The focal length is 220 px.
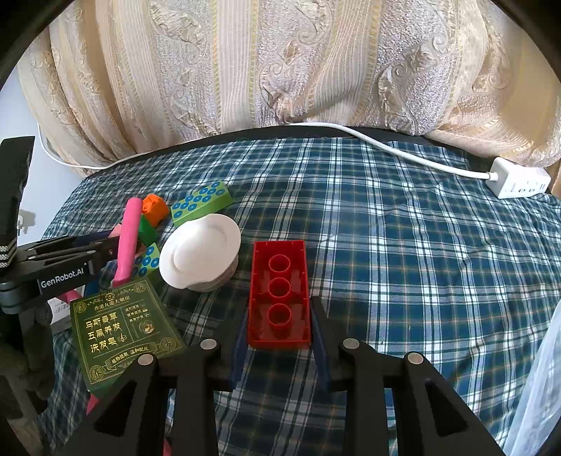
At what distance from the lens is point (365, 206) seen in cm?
17.5

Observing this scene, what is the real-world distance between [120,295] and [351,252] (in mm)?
161

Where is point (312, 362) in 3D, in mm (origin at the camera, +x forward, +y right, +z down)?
(109, 17, 65)

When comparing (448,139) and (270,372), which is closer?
(270,372)

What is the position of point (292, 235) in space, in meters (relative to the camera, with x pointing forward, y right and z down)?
(0.167, 0.008, -0.008)

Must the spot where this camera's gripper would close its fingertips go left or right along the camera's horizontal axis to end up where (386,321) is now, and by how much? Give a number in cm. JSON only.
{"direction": "right", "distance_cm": 6.2}

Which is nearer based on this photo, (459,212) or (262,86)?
(459,212)

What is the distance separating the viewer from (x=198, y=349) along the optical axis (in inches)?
2.92

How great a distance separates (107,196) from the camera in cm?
29.3

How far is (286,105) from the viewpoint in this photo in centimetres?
26.3

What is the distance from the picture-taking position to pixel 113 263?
184 millimetres

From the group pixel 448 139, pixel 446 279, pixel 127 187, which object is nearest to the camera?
pixel 446 279

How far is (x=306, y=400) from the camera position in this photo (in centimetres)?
9.5

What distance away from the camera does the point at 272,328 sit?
10.6cm

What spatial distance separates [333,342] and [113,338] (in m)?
0.11

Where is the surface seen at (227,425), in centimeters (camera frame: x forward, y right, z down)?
(8.9, -3.1, 10.2)

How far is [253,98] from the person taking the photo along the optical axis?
25.8 cm

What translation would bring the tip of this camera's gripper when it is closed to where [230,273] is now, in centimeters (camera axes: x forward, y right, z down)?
(1.1, -3.5, -1.8)

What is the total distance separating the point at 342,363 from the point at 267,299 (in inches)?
2.24

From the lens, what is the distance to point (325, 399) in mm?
94

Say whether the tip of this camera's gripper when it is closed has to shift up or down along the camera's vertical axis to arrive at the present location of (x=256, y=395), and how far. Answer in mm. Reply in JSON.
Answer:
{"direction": "down", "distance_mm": 47}

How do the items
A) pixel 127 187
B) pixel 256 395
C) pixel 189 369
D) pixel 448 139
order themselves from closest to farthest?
pixel 189 369 < pixel 256 395 < pixel 448 139 < pixel 127 187

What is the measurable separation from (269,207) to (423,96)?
21.6 centimetres

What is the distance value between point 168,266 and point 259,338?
0.08 metres

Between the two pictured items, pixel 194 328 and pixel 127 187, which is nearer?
pixel 194 328

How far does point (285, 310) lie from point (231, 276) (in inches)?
2.28

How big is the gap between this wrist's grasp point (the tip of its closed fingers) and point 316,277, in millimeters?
30
